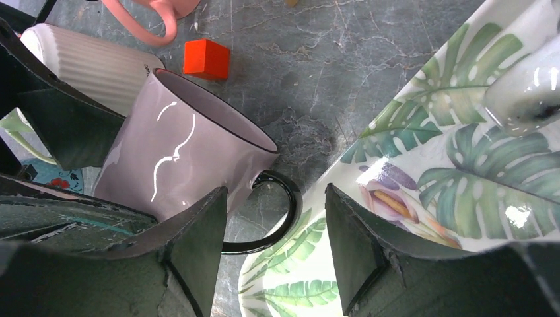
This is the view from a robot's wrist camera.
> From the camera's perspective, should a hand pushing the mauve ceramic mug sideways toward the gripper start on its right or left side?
Left.
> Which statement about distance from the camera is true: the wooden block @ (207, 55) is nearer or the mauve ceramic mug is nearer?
The mauve ceramic mug is nearer.
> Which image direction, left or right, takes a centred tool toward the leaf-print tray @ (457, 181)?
Right.
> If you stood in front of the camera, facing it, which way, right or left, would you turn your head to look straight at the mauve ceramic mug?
Right.
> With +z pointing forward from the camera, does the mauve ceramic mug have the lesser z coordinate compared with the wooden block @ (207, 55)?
Yes.
